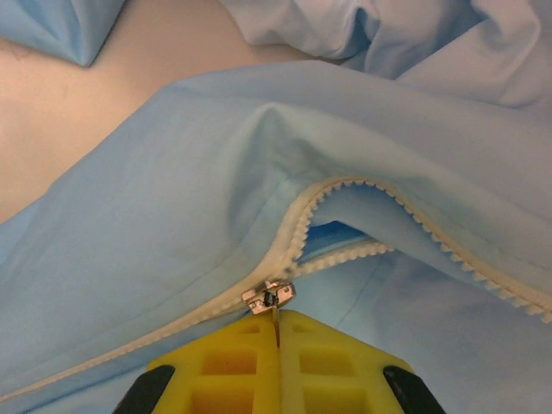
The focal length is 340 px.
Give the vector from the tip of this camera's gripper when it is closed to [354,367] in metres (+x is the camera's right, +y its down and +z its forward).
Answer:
(0.014, -0.003, -0.029)

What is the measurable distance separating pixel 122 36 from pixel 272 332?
24.2 cm

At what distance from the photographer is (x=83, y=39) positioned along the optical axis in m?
0.229

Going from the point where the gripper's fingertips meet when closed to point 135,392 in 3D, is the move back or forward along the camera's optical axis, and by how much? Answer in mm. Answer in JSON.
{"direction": "back", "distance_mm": 38}

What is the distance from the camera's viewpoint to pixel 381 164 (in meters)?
0.089

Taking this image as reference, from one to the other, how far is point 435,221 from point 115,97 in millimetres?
230

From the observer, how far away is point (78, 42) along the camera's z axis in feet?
0.756

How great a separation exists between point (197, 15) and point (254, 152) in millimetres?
176

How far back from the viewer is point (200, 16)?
0.729 ft

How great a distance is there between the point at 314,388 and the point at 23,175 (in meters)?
0.288

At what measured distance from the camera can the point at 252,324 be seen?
81 millimetres

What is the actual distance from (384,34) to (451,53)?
0.040m

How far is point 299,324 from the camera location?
82 mm

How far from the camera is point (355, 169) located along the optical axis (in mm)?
91

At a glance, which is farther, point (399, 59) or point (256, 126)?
point (399, 59)

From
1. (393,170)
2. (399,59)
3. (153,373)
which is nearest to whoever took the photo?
(153,373)

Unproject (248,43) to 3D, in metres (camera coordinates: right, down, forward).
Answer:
(-0.016, -0.104, 0.215)

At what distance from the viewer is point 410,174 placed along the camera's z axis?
0.288 ft

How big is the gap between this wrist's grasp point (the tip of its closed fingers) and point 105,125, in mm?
212

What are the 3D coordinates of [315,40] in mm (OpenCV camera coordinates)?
(25, -102, 206)

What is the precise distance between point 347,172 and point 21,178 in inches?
10.68

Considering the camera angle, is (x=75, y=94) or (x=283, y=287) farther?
(x=75, y=94)

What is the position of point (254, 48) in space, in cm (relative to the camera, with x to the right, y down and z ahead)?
(-1.2, -10.1, 21.5)

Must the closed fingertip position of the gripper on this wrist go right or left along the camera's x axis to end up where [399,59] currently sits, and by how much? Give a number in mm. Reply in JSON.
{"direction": "right", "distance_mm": 77}

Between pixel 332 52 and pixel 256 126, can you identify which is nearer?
pixel 256 126

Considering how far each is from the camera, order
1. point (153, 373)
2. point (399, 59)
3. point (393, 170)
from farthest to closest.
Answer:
point (399, 59) → point (393, 170) → point (153, 373)

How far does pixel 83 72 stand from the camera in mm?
243
